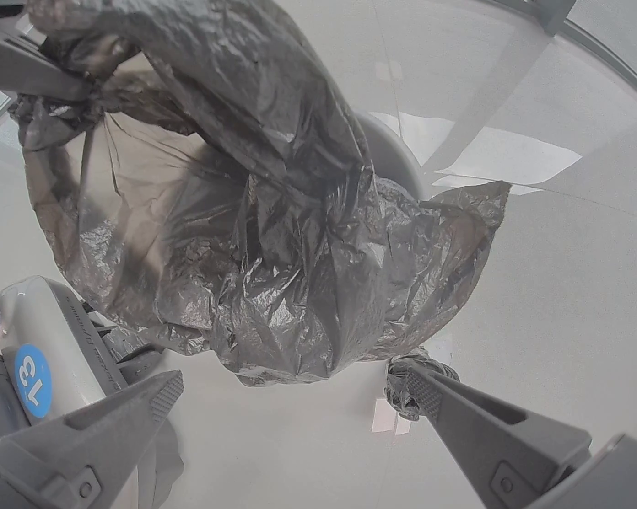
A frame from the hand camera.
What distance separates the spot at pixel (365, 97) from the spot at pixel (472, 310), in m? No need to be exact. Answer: My estimate is 0.48 metres.
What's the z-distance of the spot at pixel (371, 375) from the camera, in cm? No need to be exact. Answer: I'd say 38 centimetres.
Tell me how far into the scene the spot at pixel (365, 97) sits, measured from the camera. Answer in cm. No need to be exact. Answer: 47 centimetres from the camera.
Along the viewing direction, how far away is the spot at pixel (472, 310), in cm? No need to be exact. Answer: About 38 centimetres.
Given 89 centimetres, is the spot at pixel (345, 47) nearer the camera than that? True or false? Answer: True.
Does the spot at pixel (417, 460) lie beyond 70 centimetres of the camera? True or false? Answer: False.
